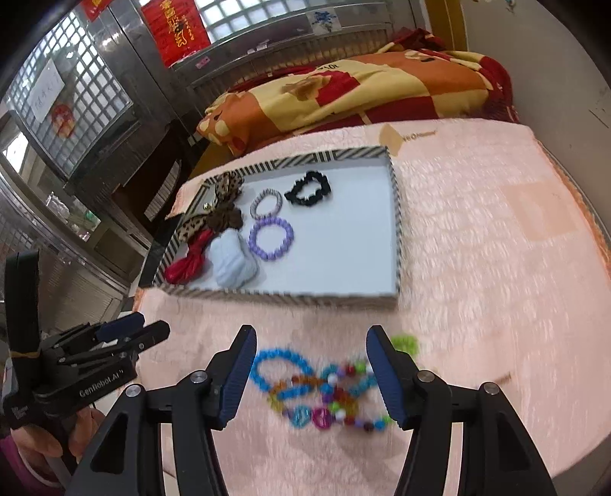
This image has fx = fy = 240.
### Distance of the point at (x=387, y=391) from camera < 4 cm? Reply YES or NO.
NO

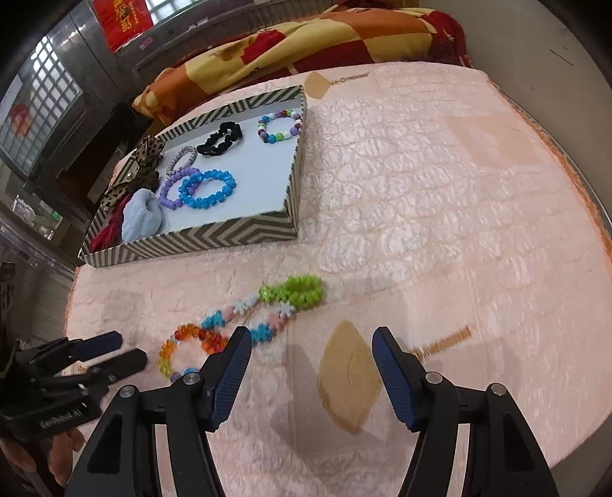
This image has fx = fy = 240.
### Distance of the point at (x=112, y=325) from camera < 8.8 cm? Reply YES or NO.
NO

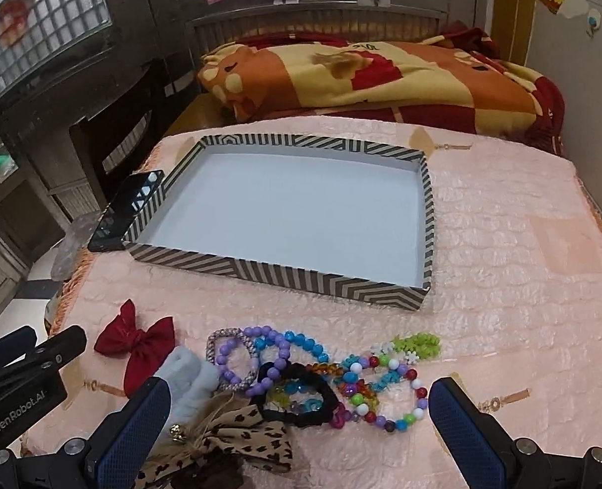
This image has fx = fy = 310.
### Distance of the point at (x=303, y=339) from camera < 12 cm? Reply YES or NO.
NO

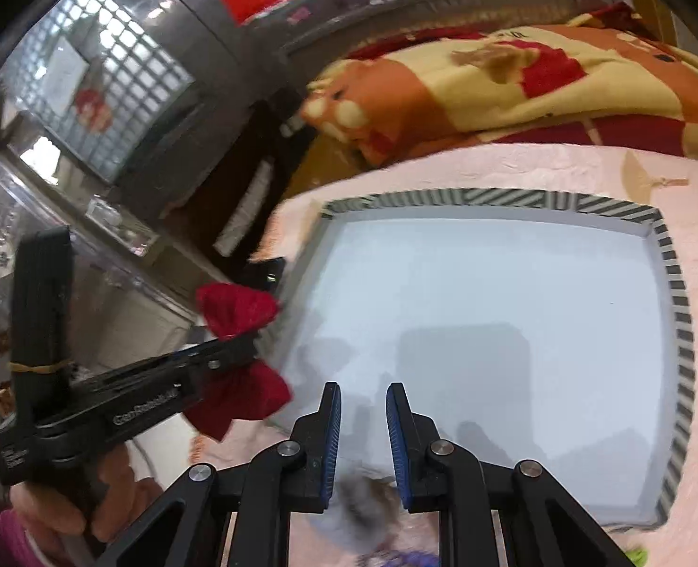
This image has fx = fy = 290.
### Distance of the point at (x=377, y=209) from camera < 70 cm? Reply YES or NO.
YES

